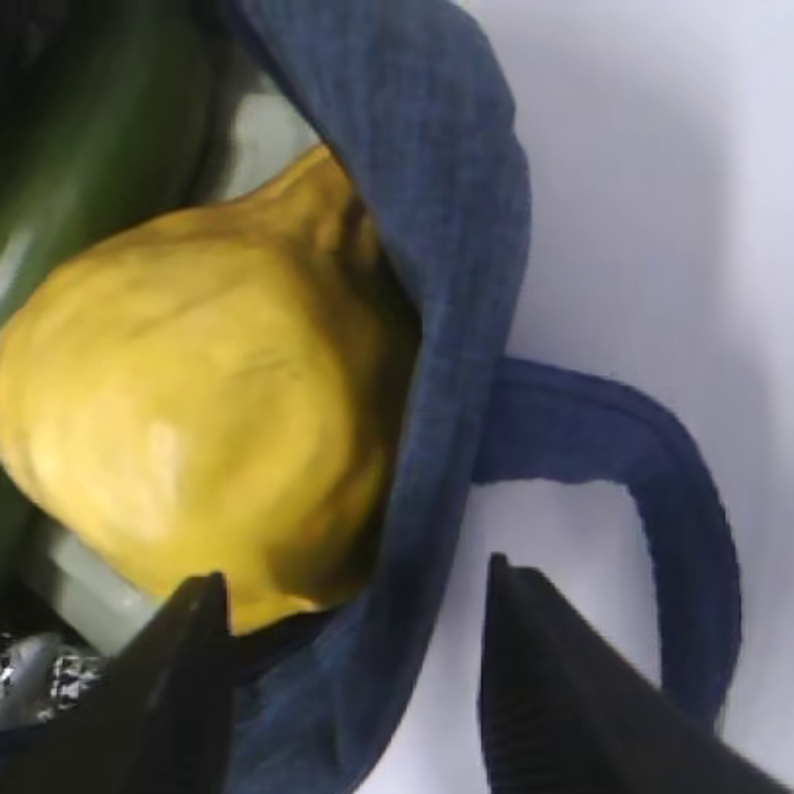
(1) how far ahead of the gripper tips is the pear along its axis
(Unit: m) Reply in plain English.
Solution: Around 0.018 m forward.
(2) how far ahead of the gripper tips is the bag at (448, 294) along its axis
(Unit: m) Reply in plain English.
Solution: Around 0.017 m forward.
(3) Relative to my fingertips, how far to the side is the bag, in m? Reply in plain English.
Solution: Just about 0.012 m right.
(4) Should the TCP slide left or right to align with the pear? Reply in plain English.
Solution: Confirmed: left.
